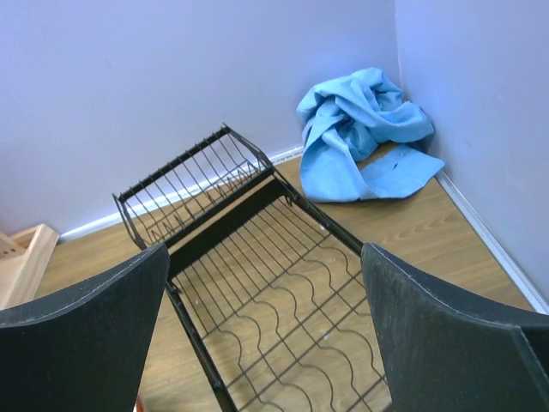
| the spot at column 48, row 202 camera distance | 32.4 in |
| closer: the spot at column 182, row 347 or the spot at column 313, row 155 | the spot at column 182, row 347 |
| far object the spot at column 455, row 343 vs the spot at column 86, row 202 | the spot at column 86, row 202 |
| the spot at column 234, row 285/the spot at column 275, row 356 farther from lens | the spot at column 234, row 285 |
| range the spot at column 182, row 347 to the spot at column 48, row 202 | 21.4 in |
